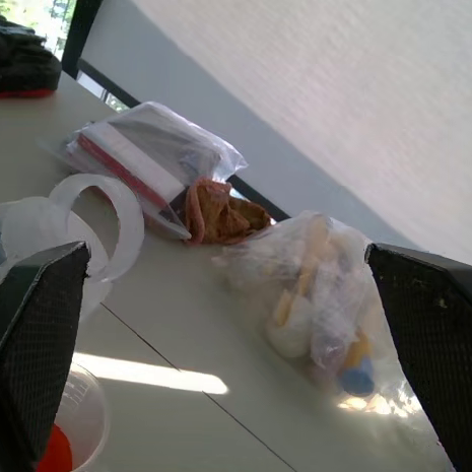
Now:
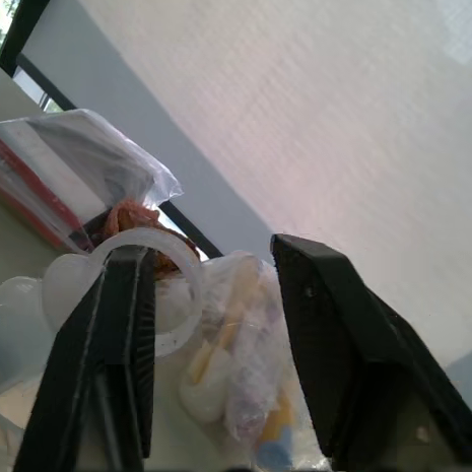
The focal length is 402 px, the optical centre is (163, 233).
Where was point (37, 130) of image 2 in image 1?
[117, 128]
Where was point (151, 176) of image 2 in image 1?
[217, 153]
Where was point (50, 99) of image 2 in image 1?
[109, 94]
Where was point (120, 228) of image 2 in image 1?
[199, 202]
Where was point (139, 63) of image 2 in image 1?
[190, 48]
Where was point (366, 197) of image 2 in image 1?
[431, 143]
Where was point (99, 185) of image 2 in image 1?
[175, 168]
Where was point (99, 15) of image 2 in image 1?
[148, 10]
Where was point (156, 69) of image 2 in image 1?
[207, 51]
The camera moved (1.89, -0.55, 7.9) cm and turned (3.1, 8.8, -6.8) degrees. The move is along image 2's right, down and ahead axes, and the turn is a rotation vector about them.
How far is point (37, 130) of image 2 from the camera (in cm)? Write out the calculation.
In image 1: (117, 128)
Lens distortion: small
With the camera's turn undone = (117, 128) rotated by (-3.1, -8.8, 6.8) degrees = (66, 140)
Shift in x = 66 − 37 = 29 px
Pixels from centre = 66 − 163 = -97 px
Depth = (focal length × move right − pixels from centre × move ahead) ÷ shift = (402 × 1.89 − (-97) × 7.9) ÷ 29 = (759.78 − (-766.3)) ÷ 29 = 1526.08 ÷ 29 = 52.6 cm
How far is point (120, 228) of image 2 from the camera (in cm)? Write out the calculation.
In image 1: (199, 202)
Lens distortion: small
With the camera's turn undone = (199, 202) rotated by (-3.1, -8.8, 6.8) degrees = (139, 225)
Shift in x = 139 − 120 = 19 px
Pixels from centre = 139 − 163 = -24 px
Depth = (focal length × move right − pixels from centre × move ahead) ÷ shift = (402 × 1.89 − (-24) × 7.9) ÷ 19 = (759.78 − (-189.6)) ÷ 19 = 949.38 ÷ 19 = 50.0 cm
